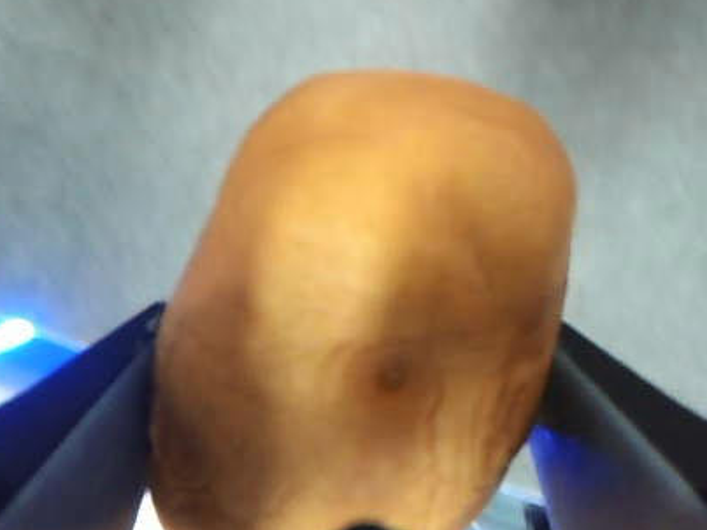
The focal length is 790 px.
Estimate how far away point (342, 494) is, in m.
0.09
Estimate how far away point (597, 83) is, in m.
0.29
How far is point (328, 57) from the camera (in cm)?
29.6
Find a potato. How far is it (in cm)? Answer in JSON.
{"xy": [360, 330], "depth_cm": 9.0}
